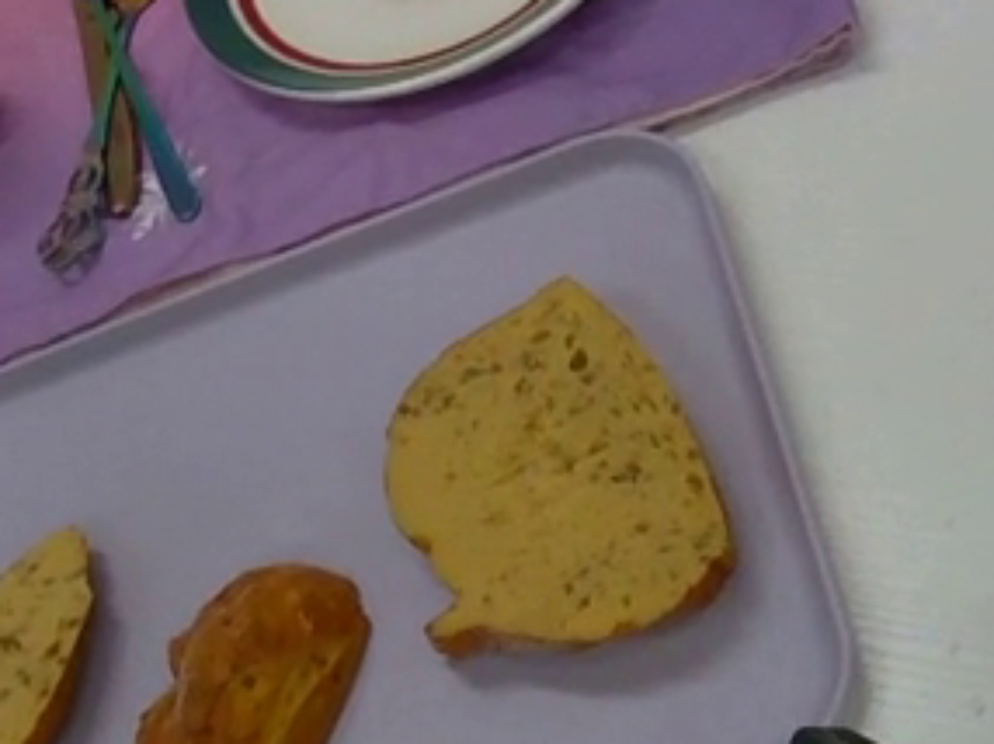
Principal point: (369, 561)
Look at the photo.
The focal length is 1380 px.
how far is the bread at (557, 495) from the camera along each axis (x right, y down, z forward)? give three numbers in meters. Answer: (0.053, -0.018, 0.384)
